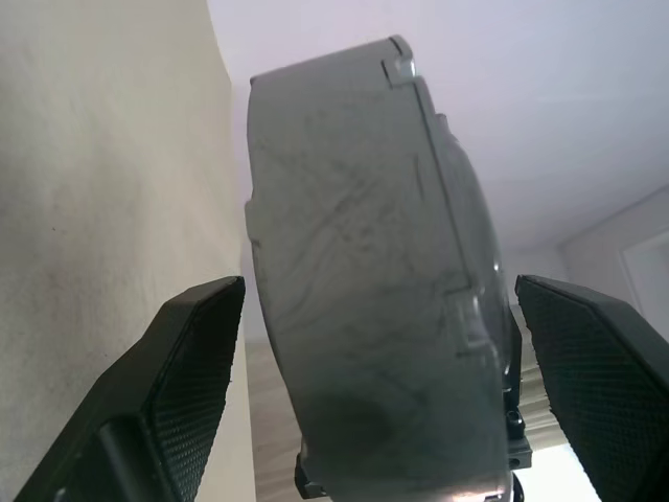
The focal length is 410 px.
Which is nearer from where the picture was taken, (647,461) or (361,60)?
(647,461)

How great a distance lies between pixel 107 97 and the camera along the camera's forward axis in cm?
23.5

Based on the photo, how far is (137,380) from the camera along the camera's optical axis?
2.40 inches

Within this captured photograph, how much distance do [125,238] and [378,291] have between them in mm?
197

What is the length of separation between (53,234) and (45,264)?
0.01m

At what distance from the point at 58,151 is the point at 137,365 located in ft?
0.51

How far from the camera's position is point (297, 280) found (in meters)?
0.08

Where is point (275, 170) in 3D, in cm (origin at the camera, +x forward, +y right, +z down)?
(8.7, -1.2, -1.7)

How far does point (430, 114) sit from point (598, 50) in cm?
97.3

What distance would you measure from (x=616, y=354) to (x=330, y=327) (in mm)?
46

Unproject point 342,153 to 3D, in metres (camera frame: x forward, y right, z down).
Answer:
(0.085, 0.002, -0.020)

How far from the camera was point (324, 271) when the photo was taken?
0.08 metres

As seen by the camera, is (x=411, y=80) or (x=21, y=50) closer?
(x=411, y=80)

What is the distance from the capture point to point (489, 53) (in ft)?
2.62

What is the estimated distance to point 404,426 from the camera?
2.74 inches

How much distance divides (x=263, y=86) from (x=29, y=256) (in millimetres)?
114

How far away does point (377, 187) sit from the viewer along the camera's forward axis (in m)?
0.08

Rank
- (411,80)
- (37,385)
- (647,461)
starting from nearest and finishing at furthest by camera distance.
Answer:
(647,461) < (411,80) < (37,385)

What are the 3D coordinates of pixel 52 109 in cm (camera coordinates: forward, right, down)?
(17.7, -12.1, -6.2)

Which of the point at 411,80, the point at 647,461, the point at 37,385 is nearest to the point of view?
the point at 647,461

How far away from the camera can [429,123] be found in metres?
0.08

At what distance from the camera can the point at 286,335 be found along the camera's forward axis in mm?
76
